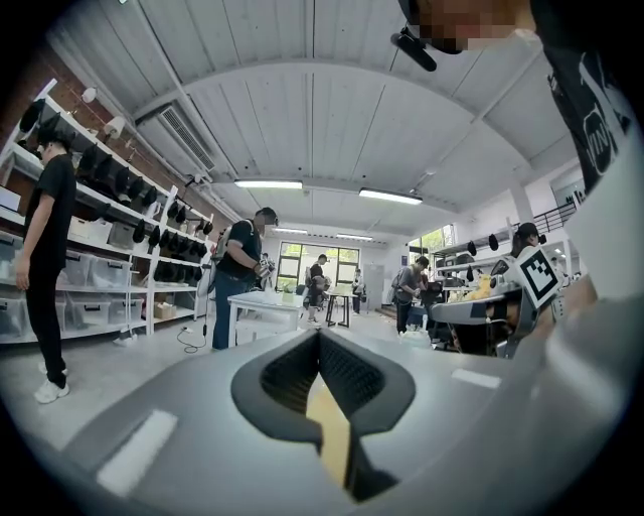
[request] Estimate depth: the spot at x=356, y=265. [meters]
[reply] Somewhere near 5.22 m.
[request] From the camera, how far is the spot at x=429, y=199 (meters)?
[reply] The camera is 2.71 m from the spot at x=429, y=199.
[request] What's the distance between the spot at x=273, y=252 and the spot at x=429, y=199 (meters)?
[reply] Roughly 4.83 m in a straight line.
